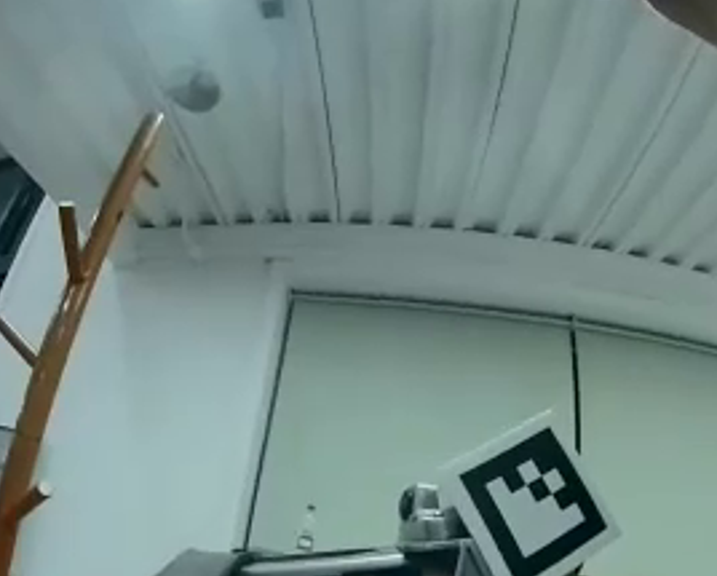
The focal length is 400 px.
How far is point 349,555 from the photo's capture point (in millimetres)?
150

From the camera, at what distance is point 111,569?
4.720ft

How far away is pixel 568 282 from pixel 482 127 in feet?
3.140

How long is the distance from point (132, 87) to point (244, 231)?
3.403 ft

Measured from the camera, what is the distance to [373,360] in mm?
2277

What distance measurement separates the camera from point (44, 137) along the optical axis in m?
1.676

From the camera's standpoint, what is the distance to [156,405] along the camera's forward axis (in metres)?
1.961

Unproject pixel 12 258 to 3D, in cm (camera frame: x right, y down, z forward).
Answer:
(-295.0, -47.4, 282.7)

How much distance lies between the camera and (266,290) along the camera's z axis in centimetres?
238.2

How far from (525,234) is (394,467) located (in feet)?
4.856

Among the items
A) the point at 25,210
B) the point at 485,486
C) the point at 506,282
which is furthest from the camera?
the point at 25,210

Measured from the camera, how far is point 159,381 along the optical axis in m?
2.042

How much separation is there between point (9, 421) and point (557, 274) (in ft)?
11.223

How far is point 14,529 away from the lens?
0.817ft

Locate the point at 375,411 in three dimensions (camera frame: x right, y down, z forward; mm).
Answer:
(108, 641, 2108)

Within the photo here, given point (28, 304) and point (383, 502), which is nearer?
point (383, 502)

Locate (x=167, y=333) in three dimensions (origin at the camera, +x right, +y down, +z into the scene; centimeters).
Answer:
(-111.7, 22.7, 221.3)

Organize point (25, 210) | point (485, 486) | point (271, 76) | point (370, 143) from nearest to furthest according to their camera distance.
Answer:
point (485, 486) → point (271, 76) → point (370, 143) → point (25, 210)

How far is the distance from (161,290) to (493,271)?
1.939 m

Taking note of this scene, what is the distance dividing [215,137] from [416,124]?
3.069ft

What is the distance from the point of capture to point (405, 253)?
2338mm

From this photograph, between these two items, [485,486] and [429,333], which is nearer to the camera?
[485,486]
